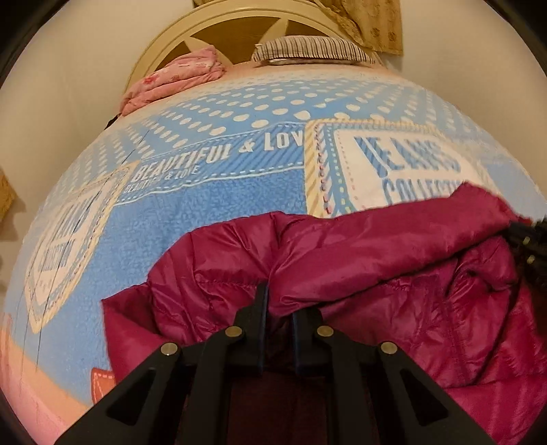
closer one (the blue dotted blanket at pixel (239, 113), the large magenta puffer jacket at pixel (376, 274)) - the large magenta puffer jacket
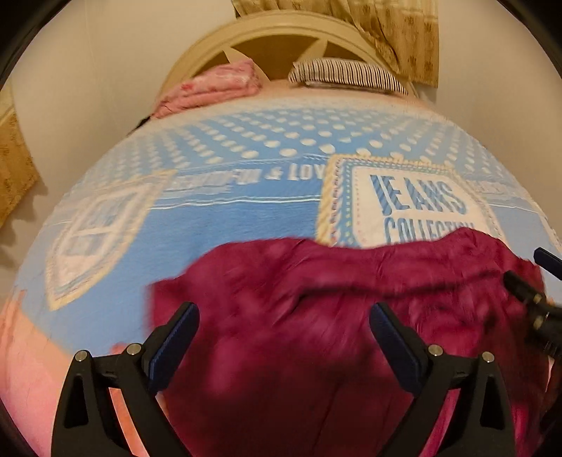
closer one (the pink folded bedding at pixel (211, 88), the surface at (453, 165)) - the surface at (453, 165)
